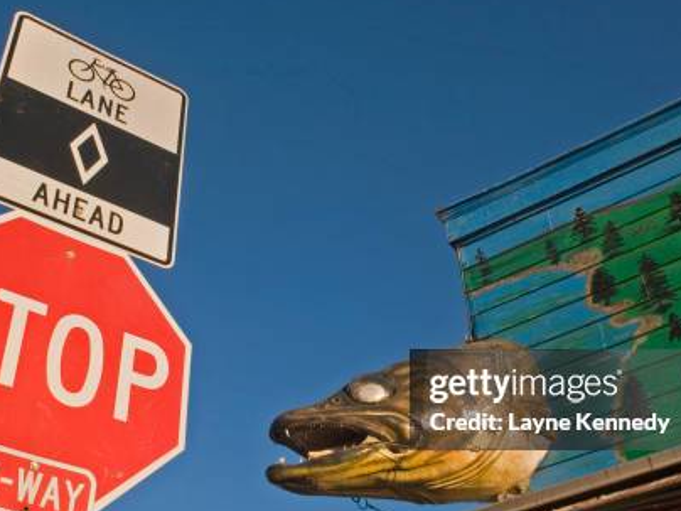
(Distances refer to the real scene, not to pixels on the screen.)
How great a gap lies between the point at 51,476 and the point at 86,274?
79 centimetres

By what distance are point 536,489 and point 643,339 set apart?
206 centimetres

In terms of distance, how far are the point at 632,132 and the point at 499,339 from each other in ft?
10.2

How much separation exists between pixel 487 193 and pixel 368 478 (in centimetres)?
421

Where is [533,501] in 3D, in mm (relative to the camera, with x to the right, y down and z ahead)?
(2022, 2579, 9424)

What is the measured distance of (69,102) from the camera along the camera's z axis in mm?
3526

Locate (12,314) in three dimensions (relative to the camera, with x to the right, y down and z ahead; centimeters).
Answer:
(-105, 19, 285)

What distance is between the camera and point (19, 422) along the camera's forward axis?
2.66 metres

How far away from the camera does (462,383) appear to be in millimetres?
10908

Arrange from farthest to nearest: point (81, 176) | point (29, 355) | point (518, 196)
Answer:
1. point (518, 196)
2. point (81, 176)
3. point (29, 355)

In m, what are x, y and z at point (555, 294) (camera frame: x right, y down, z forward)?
(2.62, 0.48, 11.09)

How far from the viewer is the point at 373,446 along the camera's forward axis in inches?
417

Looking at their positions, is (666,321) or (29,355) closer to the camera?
(29,355)

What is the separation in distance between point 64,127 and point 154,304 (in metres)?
0.77

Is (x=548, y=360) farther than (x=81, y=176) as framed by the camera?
Yes

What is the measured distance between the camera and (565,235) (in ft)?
37.4

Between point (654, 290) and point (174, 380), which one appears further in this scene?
point (654, 290)

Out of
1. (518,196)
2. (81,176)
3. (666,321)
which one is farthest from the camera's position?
(518,196)

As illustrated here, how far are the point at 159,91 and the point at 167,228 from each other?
679 mm

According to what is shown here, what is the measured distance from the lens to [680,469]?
8.79 m

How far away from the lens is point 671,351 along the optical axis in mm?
9879

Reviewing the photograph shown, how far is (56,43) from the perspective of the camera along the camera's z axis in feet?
11.9

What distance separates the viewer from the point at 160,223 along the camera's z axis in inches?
141
